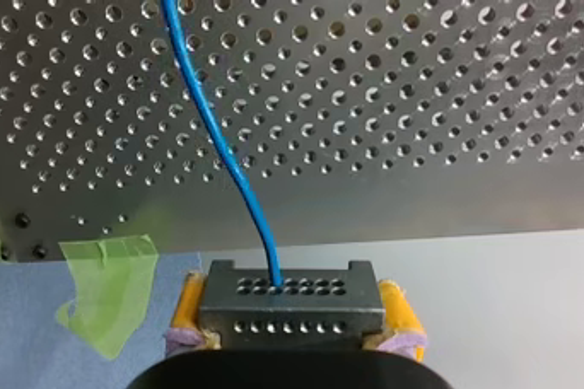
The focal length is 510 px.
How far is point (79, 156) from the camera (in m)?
0.34
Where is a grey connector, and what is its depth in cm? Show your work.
Pixel: (289, 302)
Opposite edges: (199, 304), (383, 306)
Apparent span = √((383 - 199)² + (306 - 304)²) = 184 px
Real span ≈ 4.1 cm
Depth = focal length · real span / apparent span = 510 · 4.1 / 184 = 11.4 cm
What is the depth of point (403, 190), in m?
0.35
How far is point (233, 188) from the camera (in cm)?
35.2
